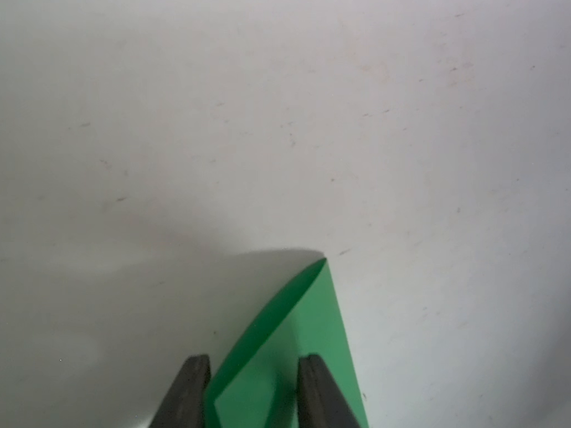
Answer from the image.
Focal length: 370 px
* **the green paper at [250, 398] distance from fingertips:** 0.6 cm.
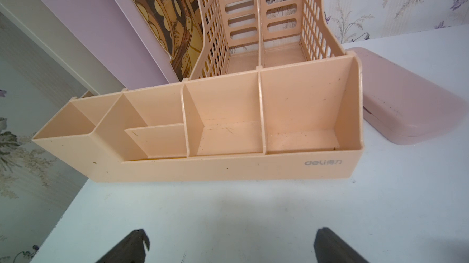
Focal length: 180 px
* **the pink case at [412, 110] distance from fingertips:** 21.9 cm.
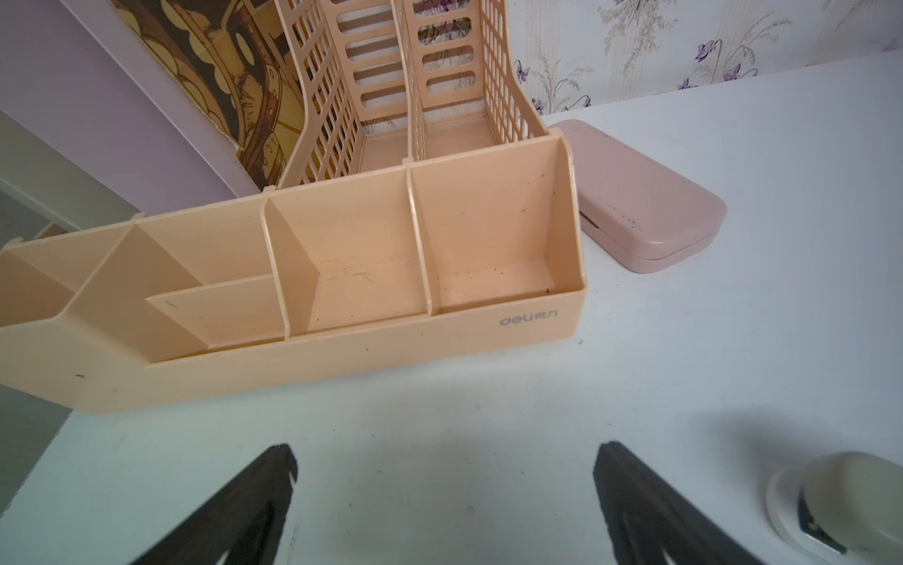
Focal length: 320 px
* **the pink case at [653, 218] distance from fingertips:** 19.7 cm.
